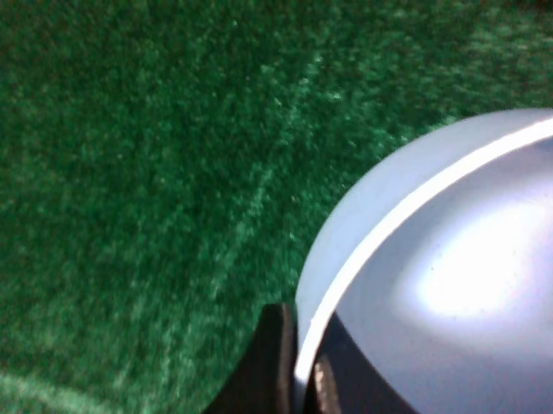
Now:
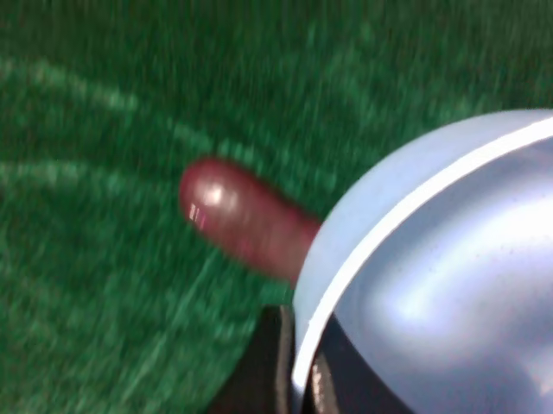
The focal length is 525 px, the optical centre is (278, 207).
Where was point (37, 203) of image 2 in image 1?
out of view
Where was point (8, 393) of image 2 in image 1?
[9, 288]
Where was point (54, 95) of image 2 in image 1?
out of view
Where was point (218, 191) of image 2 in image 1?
out of view
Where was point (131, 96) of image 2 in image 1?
out of view
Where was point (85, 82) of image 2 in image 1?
out of view
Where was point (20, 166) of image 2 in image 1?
out of view
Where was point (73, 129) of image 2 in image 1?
out of view
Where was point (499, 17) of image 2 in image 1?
out of view
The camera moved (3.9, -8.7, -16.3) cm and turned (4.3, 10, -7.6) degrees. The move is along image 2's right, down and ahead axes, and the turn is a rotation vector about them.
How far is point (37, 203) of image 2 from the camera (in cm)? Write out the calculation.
In image 1: out of view, so can't triangulate
Estimated depth ≈ 29.6 cm
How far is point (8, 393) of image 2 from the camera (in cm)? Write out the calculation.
In image 1: (9, 288)
Lens distortion: small
Corrected for the turn = (9, 288) rotated by (-4.3, -10, 7.6) degrees = (-137, 293)
Parallax in x = -137 - 8 = -145 px
Pixels from centre = -137 - 278 = -415 px
Depth = (focal length * move right - pixels from centre * move ahead) / parallax = (525 * 3.9 - (-415) * (-16.3)) / (-145) = (2047.5 - 6764.5) / (-145) = -4717 / (-145) = 32.5 cm
